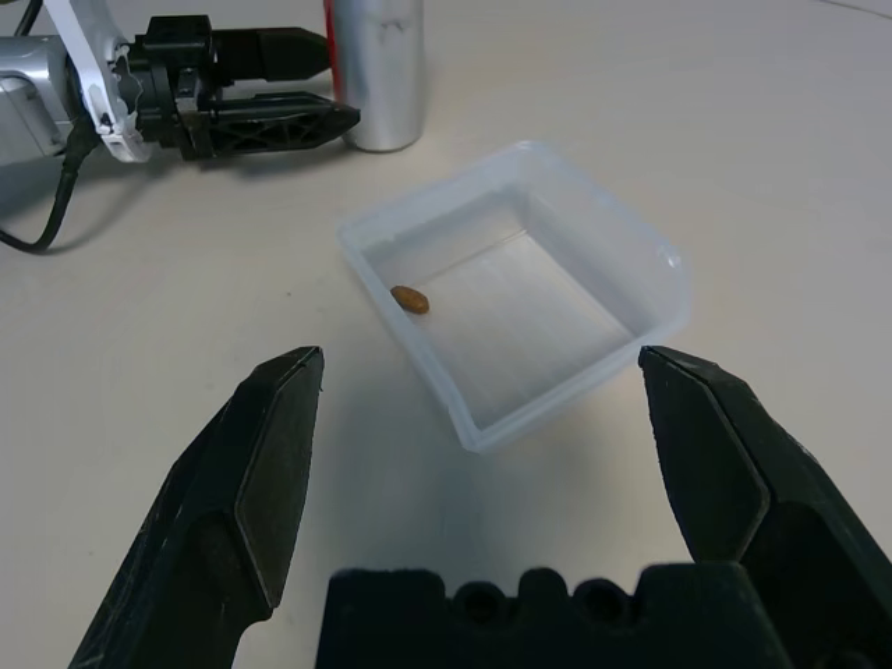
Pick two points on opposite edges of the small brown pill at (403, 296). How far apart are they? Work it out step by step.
Physical size ≈ 2.0 cm
Opposite edges: (390, 290), (429, 309)
Size in the image = √((429 - 390)² + (309 - 290)²) = 43 px
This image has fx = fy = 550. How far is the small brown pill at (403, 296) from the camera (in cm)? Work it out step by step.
Distance = focal length × physical size / size in the image = 550 × 2.0 / 43 = 25.6 cm
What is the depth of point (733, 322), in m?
0.227
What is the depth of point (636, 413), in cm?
20.7
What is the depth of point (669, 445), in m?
0.107
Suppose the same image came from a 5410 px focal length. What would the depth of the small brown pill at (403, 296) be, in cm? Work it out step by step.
Distance = focal length × physical size / size in the image = 5410 × 2.0 / 43 = 251.6 cm
